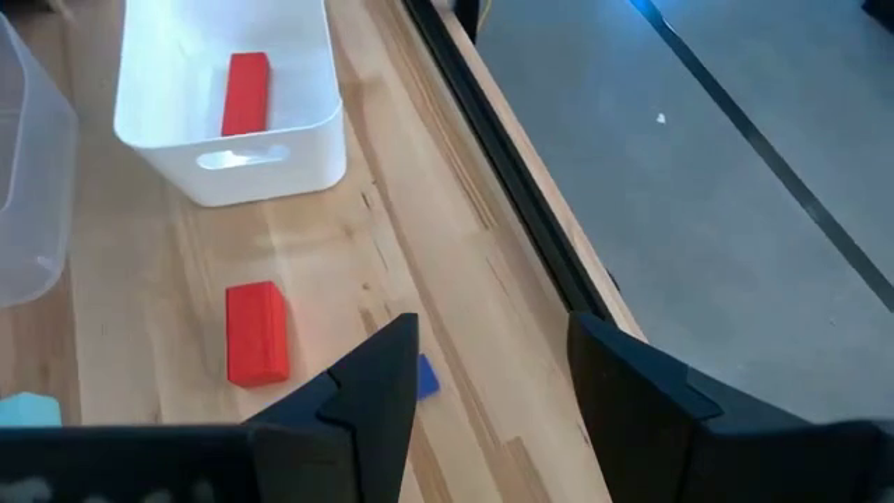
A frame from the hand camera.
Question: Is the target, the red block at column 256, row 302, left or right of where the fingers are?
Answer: left

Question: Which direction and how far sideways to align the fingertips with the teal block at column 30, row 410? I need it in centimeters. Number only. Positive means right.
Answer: -25.2

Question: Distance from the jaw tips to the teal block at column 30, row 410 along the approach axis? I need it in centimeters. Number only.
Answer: 11.0

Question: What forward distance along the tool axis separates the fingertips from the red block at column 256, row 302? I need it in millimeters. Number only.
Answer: 162

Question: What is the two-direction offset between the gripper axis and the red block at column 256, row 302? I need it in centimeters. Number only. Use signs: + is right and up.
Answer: -13.9, -7.5

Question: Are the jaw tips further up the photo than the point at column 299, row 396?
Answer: yes

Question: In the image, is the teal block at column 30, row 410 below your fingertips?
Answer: yes

